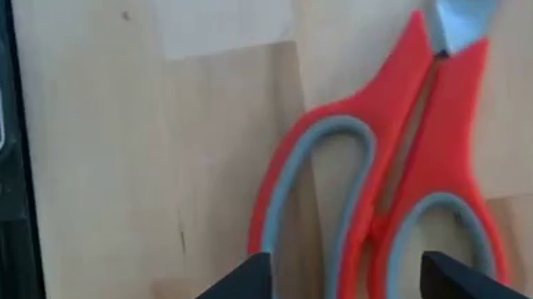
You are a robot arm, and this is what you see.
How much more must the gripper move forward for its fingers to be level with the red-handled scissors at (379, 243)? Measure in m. about 0.019 m
